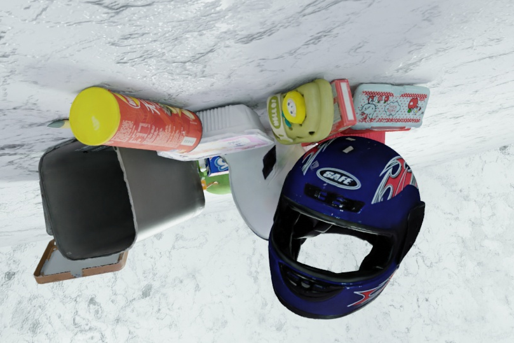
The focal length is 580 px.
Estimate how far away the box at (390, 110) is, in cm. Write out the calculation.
Edges: (353, 100), (428, 102)
Physical size parallel to the image plane ≈ 13.6 cm
Apparent size = √((428 − 353)² + (102 − 100)²) = 75 px
Distance from the camera = focal length × physical size ÷ apparent size = 580 × 13.6 ÷ 75 = 105.2 cm
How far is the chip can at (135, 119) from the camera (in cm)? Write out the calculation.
Edges: (70, 109), (199, 143)
Physical size parallel to the image plane ≈ 18.3 cm
Apparent size = √((199 − 70)² + (143 − 109)²) = 133 px
Distance from the camera = focal length × physical size ÷ apparent size = 580 × 18.3 ÷ 133 = 79.8 cm
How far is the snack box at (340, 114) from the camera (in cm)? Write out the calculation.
Edges: (344, 78), (312, 145)
Physical size parallel to the image plane ≈ 12.4 cm
Apparent size = √((344 − 312)² + (145 − 78)²) = 74 px
Distance from the camera = focal length × physical size ÷ apparent size = 580 × 12.4 ÷ 74 = 97.2 cm
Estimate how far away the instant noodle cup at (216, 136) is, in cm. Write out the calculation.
Edges: (157, 153), (266, 133)
Physical size parallel to the image plane ≈ 18.4 cm
Apparent size = √((266 − 157)² + (153 − 133)²) = 111 px
Distance from the camera = focal length × physical size ÷ apparent size = 580 × 18.4 ÷ 111 = 96.1 cm
